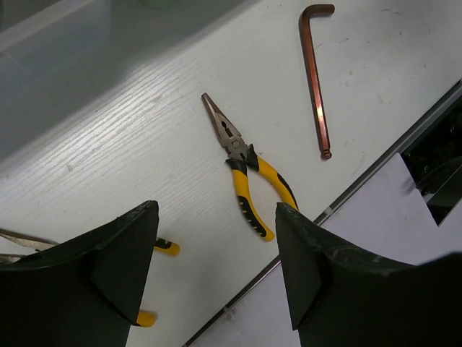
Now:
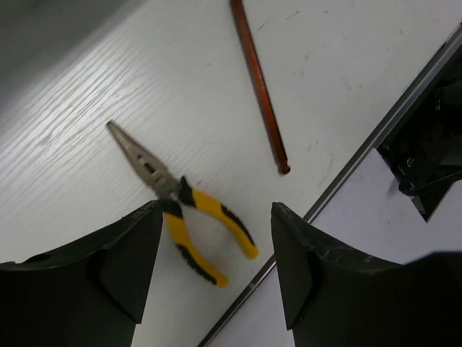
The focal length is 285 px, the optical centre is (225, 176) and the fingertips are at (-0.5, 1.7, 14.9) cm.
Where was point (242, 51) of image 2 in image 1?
[304, 60]
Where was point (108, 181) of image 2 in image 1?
[195, 139]
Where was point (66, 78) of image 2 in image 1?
[178, 58]
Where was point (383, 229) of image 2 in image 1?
[402, 224]
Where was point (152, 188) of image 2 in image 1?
[226, 150]
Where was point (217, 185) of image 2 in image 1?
[275, 158]
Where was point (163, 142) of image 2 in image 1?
[239, 116]
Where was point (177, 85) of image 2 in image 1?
[254, 77]
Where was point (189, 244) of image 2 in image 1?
[249, 199]
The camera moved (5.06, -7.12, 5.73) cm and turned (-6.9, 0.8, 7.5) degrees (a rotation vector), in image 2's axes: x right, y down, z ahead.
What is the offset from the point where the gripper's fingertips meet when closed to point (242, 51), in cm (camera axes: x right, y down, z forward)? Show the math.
Match in image 1: (304, 60)
Lens distortion: small
With the camera's turn undone = (304, 60) rotated by (6.9, -0.8, -7.5) degrees = (285, 8)
Disparity in x = 285 - 242 = 43 px
Pixels from centre = 285 - 225 = 60 px
Depth = (focal length * move right - pixels from centre * move ahead) / disparity = (285 * 5.06 - 60 * 5.73) / 43 = (1442.1 - 343.8) / 43 = 1098.3 / 43 = 25.5 cm
Right of the camera = (x - centre x) * depth / focal length = (242 - 225) * 25.5 / 285 = 1.5 cm
Down from the camera = (y - centre y) * depth / focal length = (51 - 176) * 25.5 / 285 = -11.2 cm
Offset = (right, down, depth) - fingertips = (1.5, -11.2, 25.5) - (-0.5, 1.7, 14.9) = (2.0, -12.9, 10.6) cm
Between the fingers? no
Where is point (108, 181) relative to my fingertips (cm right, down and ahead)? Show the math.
Match in image 1: (195, 139)
Lens distortion: small
With the camera's turn undone = (195, 139) rotated by (6.9, -0.8, -7.5) degrees = (183, 108)
Disparity in x = 183 - 108 = 75 px
Pixels from centre = 183 - 225 = -42 px
Depth = (focal length * move right - pixels from centre * move ahead) / disparity = (285 * 5.06 - (-42) * 5.73) / 75 = (1442.1 - (-240.66)) / 75 = 1682.76 / 75 = 22.4 cm
Right of the camera = (x - centre x) * depth / focal length = (108 - 225) * 22.4 / 285 = -9.2 cm
Down from the camera = (y - centre y) * depth / focal length = (181 - 176) * 22.4 / 285 = 0.4 cm
Offset = (right, down, depth) - fingertips = (-9.2, 0.4, 22.4) - (-0.5, 1.7, 14.9) = (-8.7, -1.3, 7.5) cm
Between the fingers? no
